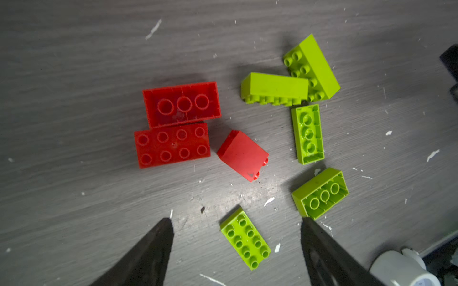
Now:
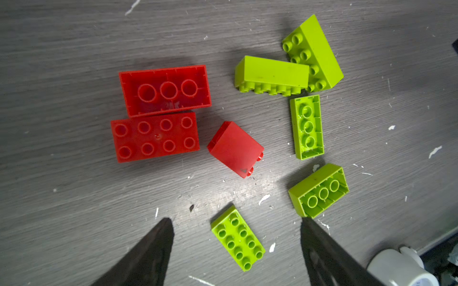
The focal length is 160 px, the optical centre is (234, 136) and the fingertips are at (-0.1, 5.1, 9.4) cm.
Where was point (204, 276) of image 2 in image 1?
[214, 274]
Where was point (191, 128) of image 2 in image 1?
[203, 137]
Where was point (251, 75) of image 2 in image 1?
[256, 89]
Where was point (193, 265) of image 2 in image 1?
[204, 264]
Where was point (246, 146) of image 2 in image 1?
[252, 152]
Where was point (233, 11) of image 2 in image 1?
[239, 32]
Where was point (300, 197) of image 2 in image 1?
[302, 199]
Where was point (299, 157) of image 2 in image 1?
[301, 162]
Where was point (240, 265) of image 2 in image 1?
[247, 264]
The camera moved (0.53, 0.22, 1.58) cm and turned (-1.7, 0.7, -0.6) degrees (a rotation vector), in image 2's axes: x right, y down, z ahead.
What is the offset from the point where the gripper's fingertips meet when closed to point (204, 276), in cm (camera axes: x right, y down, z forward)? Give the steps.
Match in image 1: (214, 274)
Lens distortion: small
Corrected for the turn = (214, 274) rotated by (1.7, -0.7, 0.6) degrees = (211, 266)
Parallax in y = 266 - 276 = -10 px
Pixels from centre = 266 - 136 = 130 px
Depth = (focal length * move down - pixels from centre * move ahead) / parallax = (160 * 0.22 - 130 * 1.58) / (-10) = (35.2 - 205.4) / (-10) = -170.2 / (-10) = 17.0 cm
Right of the camera ≈ -3.3 cm
Down from the camera ≈ 13.9 cm
Offset = (right, down, depth) - fingertips = (-3.3, 13.9, 17.0) - (-0.1, 5.1, 9.4) = (-3.2, 8.8, 7.6) cm
Would the fingertips close on that exact spot? no
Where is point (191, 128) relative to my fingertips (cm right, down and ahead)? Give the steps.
Match in image 1: (203, 137)
Lens distortion: small
Corrected for the turn = (203, 137) rotated by (1.7, -0.7, 0.6) degrees = (201, 132)
Parallax in x = 201 - 191 = 10 px
Pixels from centre = 201 - 234 = -33 px
Depth = (focal length * move right - pixels from centre * move ahead) / parallax = (160 * 0.53 - (-33) * 1.58) / 10 = (84.8 - (-52.14)) / 10 = 136.94 / 10 = 13.7 cm
Right of the camera = (x - centre x) * depth / focal length = (191 - 234) * 13.7 / 160 = -3.7 cm
Down from the camera = (y - centre y) * depth / focal length = (128 - 136) * 13.7 / 160 = -0.7 cm
Offset = (right, down, depth) - fingertips = (-3.7, -0.7, 13.7) - (-0.1, 5.1, 9.4) = (-3.6, -5.8, 4.3) cm
Would the fingertips close on that exact spot? no
